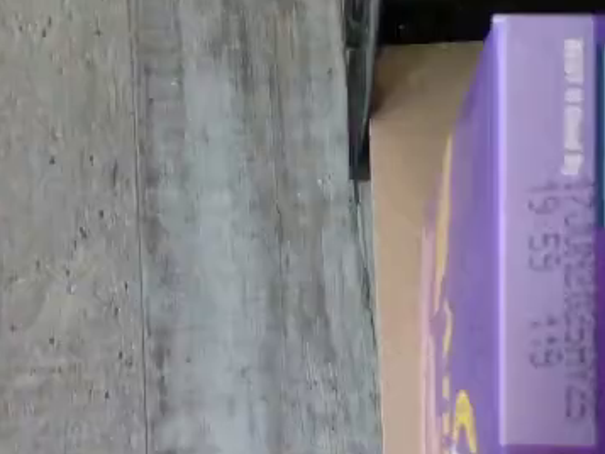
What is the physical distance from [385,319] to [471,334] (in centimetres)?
17.8

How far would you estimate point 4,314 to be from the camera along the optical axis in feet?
1.330

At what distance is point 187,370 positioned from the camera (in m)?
0.401

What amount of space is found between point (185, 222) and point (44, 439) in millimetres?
99

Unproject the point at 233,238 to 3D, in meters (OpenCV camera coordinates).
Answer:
(-0.028, 0.004, 0.409)

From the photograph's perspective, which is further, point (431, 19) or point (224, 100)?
point (224, 100)

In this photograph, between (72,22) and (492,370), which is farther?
(72,22)

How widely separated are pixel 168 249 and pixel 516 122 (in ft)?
0.941

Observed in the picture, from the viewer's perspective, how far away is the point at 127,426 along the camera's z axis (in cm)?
39.8

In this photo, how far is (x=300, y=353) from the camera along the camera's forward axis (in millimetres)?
402

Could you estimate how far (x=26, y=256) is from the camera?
0.408 meters

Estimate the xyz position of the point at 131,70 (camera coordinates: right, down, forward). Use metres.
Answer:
(-0.068, -0.063, 0.419)

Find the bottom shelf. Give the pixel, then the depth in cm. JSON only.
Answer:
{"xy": [409, 187], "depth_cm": 33.5}

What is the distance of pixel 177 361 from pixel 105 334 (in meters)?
0.030

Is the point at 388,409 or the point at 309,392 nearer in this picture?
the point at 388,409

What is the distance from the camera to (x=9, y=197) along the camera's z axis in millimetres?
412

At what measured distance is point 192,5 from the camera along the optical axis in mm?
422

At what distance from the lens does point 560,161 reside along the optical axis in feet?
0.434
